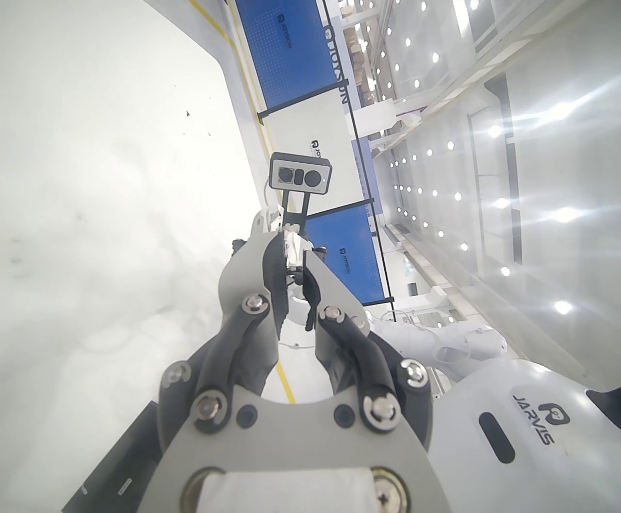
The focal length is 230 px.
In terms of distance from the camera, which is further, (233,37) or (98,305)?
(233,37)

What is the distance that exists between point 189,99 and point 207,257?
1.104ft

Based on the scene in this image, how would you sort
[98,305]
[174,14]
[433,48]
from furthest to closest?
1. [433,48]
2. [174,14]
3. [98,305]

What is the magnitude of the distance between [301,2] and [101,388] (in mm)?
3730

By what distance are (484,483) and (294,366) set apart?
2.381 m

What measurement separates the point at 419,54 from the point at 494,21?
7.446ft

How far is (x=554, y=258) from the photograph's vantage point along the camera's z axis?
327.8 centimetres

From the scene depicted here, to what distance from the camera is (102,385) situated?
0.229 metres

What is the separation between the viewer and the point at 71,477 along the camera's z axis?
7.12 inches

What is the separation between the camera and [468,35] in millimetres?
3518

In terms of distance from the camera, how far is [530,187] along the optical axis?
340.8cm

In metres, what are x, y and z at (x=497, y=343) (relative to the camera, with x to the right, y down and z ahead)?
(0.415, 0.182, 0.468)

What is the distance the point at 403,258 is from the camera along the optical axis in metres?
7.052

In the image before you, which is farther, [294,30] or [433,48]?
[433,48]

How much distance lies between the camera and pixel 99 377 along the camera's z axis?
22.8 cm

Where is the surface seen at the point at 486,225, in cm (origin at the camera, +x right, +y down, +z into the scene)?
(386.1, -66.1, 468.4)

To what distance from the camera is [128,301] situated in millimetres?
277

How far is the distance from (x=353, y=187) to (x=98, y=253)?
3107 millimetres

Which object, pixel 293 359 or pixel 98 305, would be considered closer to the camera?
pixel 98 305

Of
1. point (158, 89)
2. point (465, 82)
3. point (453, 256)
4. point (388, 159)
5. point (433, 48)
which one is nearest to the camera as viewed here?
point (158, 89)

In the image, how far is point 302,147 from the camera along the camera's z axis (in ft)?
9.912

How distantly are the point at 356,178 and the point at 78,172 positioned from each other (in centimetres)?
308.9

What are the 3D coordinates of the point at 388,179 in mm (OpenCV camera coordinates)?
(2951, -2608, 7769)
